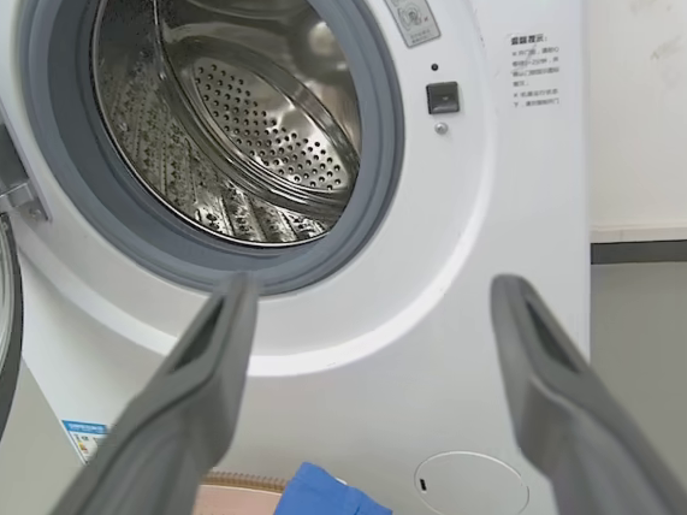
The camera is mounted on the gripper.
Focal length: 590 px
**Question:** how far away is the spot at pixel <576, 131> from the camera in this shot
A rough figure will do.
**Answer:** I'd estimate 39 centimeters.

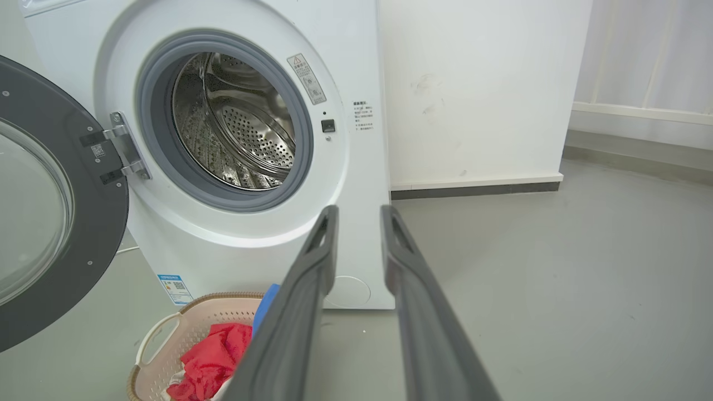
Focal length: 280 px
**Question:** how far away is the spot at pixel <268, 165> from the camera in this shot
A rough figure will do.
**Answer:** I'd estimate 91 centimeters.

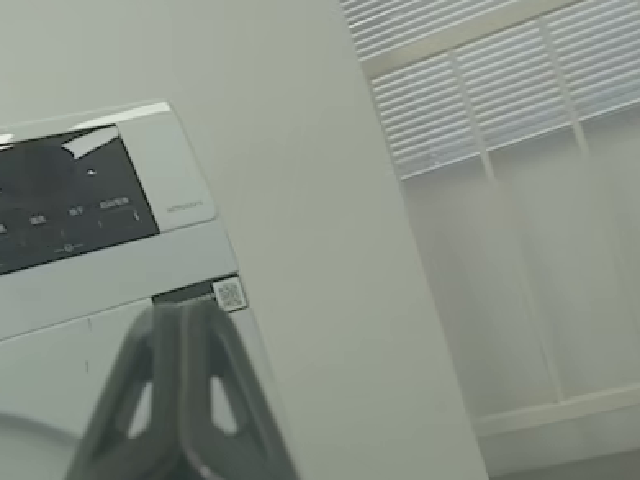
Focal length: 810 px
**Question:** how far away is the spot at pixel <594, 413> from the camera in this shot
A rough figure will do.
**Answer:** I'd estimate 196 centimeters.

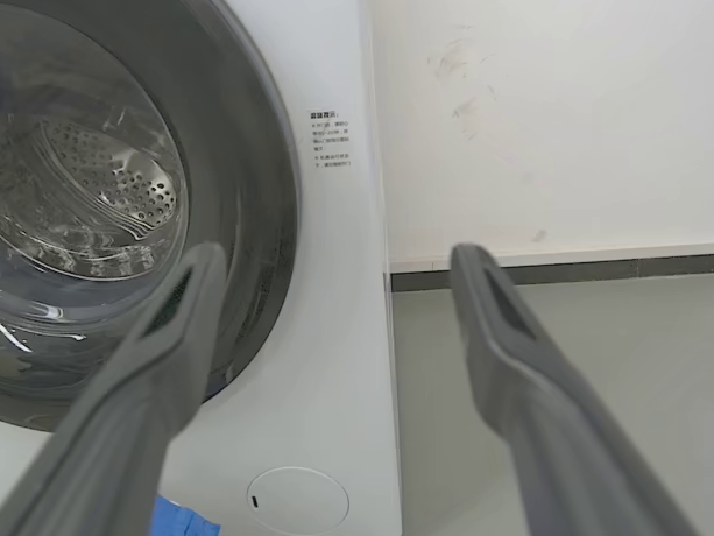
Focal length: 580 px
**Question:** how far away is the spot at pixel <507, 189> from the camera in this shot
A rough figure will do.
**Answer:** I'd estimate 110 centimeters.

